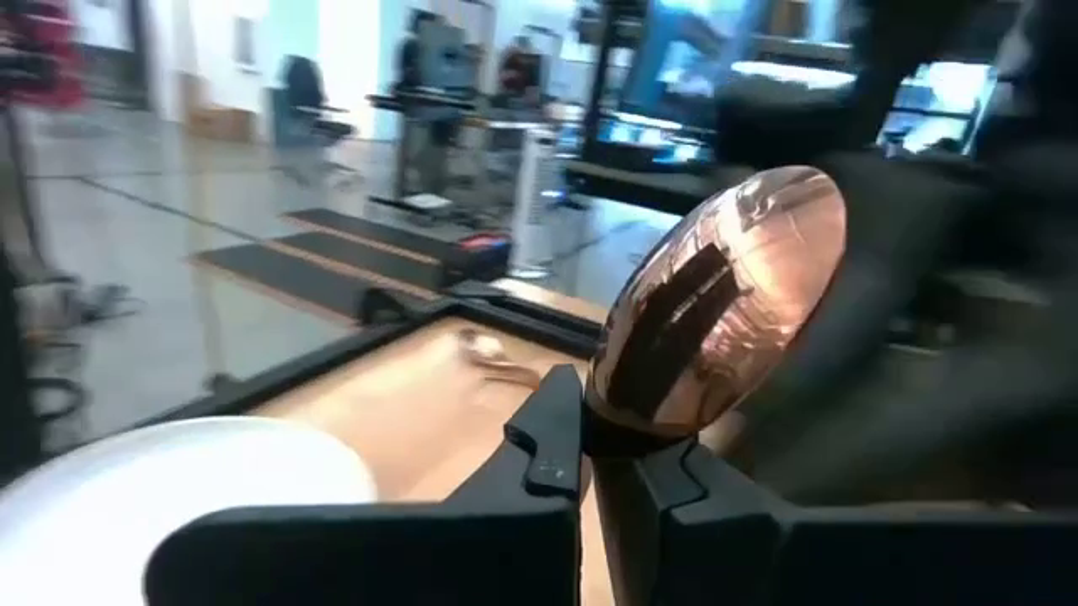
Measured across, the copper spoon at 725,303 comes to 2 cm.
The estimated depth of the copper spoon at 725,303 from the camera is 7 cm.
